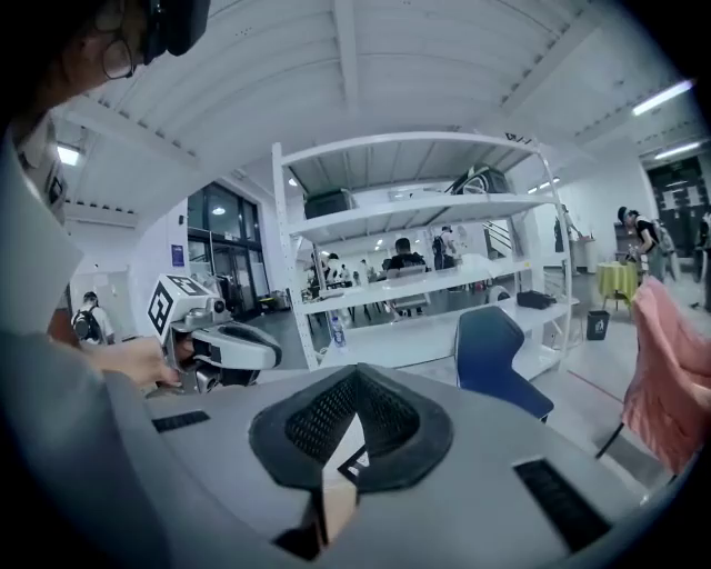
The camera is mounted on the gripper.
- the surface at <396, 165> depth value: 1.075 m.
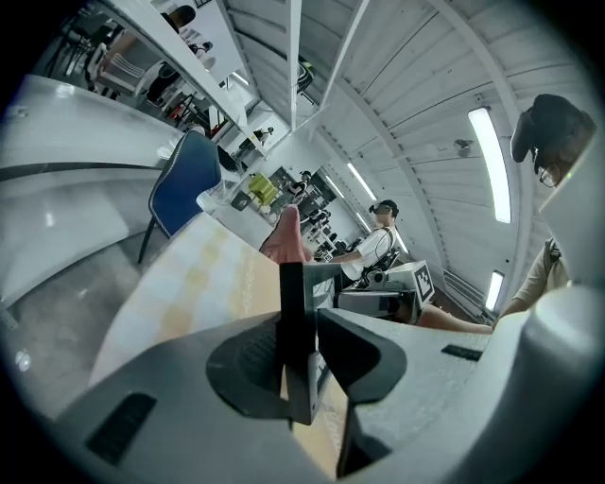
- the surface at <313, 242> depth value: 5.305 m.
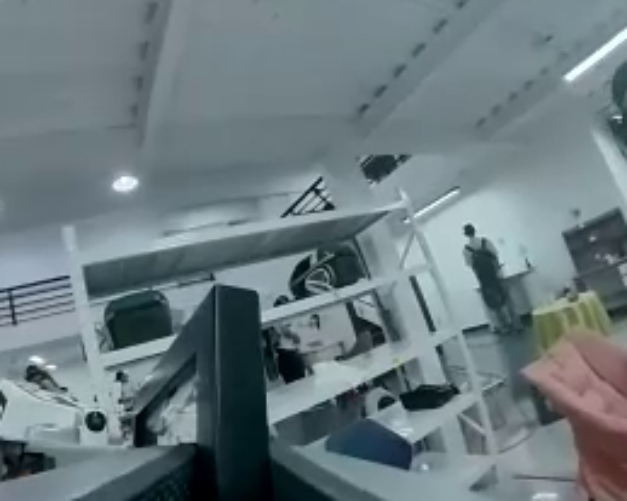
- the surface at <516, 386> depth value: 3.696 m.
